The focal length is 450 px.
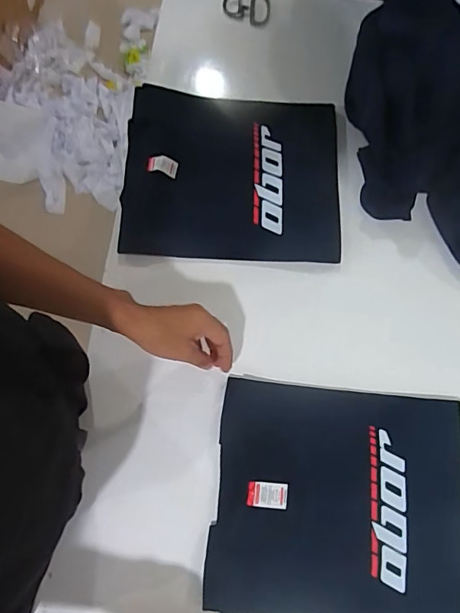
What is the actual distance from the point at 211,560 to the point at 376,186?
0.596 m

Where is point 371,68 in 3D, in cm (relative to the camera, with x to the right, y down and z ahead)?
(22.5, -37.5, 73.7)

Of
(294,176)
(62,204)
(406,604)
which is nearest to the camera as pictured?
(406,604)

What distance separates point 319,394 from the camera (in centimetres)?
62.5

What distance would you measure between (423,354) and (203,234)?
38.0cm

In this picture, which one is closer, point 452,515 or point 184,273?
point 452,515

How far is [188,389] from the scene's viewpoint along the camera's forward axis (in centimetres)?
62.4

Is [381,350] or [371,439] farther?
[381,350]

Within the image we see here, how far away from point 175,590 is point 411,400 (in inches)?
15.70

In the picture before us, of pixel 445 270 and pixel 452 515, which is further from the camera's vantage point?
pixel 445 270

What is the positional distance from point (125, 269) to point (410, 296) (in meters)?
0.436

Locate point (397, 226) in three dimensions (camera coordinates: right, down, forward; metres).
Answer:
(0.267, -0.127, 0.717)

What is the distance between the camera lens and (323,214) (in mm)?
720

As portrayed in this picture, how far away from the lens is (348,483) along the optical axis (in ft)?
1.890

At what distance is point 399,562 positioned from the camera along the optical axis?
1.758ft

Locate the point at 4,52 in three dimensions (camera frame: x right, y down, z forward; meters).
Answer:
(-0.822, -0.926, 1.784)

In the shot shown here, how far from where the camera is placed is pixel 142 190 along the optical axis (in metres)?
0.708

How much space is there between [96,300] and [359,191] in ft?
1.474

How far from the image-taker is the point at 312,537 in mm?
550

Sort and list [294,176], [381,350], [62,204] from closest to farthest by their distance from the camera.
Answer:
[381,350] → [294,176] → [62,204]

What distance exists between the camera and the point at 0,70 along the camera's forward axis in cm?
177.2

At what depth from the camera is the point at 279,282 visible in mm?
684

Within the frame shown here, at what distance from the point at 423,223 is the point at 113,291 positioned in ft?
1.628
